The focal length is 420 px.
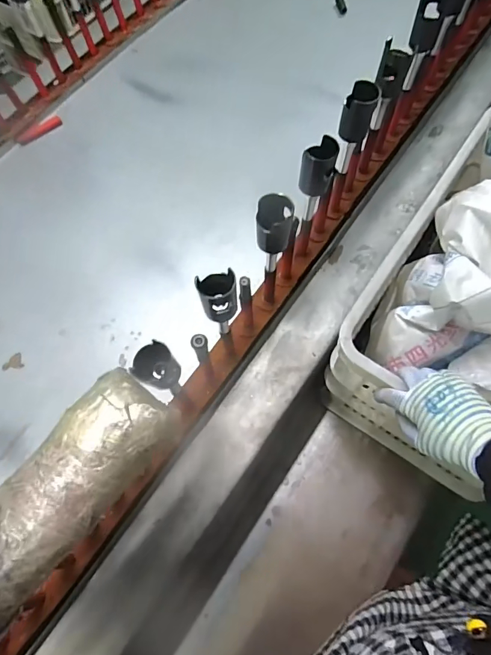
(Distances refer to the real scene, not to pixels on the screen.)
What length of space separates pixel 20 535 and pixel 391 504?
65.7 centimetres

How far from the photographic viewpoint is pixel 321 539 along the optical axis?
2.457ft

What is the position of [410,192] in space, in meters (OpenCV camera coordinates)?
(0.320, -0.261, 0.816)

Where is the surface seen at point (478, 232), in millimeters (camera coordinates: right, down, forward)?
(303, -123, 548)

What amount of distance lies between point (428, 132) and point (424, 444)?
0.696 metres

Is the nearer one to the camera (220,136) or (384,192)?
(384,192)

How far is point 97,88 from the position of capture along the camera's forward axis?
3.116 ft

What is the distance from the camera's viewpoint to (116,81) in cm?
96.1

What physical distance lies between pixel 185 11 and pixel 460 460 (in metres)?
1.184

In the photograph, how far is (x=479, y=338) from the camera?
677 mm

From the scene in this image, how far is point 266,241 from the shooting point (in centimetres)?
51.3

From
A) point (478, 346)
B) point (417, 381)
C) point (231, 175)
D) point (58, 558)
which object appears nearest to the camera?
point (58, 558)

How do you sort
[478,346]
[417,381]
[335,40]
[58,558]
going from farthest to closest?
[335,40], [478,346], [417,381], [58,558]

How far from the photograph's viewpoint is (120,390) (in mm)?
345

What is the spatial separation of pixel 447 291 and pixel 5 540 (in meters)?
0.534

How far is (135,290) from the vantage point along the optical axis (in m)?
0.757

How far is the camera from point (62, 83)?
94.9cm

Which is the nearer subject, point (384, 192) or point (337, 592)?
point (337, 592)

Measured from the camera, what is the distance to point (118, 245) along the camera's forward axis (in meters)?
0.799

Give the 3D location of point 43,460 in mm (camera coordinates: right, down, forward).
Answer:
(-155, 102, 322)

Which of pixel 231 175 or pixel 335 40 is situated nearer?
pixel 231 175

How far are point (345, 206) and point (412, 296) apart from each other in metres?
0.216

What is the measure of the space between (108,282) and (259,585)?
598 millimetres
